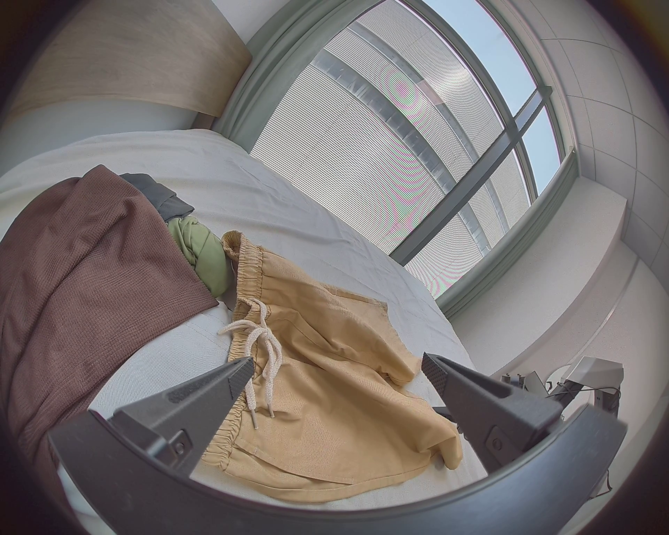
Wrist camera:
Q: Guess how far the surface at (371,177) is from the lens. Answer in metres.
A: 1.122 m
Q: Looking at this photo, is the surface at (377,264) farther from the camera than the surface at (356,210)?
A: no
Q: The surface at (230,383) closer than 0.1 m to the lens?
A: yes
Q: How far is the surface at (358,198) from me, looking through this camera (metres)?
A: 1.185 m
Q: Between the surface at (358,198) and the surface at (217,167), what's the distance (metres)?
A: 0.907 m
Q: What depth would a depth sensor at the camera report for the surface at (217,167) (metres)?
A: 0.470 m
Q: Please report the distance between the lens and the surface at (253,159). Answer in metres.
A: 0.807 m
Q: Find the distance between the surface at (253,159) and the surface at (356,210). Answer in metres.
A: 0.736 m
